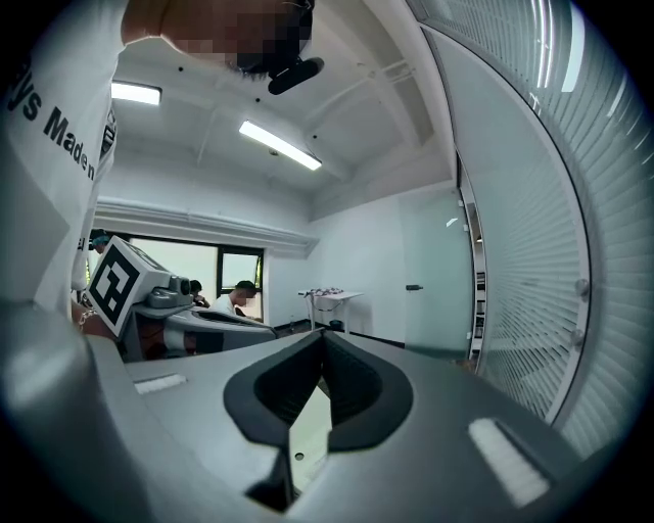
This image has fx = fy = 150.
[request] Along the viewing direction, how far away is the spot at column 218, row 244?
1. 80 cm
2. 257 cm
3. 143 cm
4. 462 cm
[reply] 2
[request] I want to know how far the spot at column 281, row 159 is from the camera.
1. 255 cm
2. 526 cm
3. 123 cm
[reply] 1
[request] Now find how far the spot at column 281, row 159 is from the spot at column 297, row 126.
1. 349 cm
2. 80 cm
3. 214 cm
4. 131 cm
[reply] 2
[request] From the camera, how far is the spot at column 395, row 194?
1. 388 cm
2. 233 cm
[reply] 2
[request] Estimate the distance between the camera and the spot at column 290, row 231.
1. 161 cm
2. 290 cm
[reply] 2
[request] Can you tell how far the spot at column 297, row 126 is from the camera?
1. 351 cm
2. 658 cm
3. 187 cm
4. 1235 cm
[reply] 3
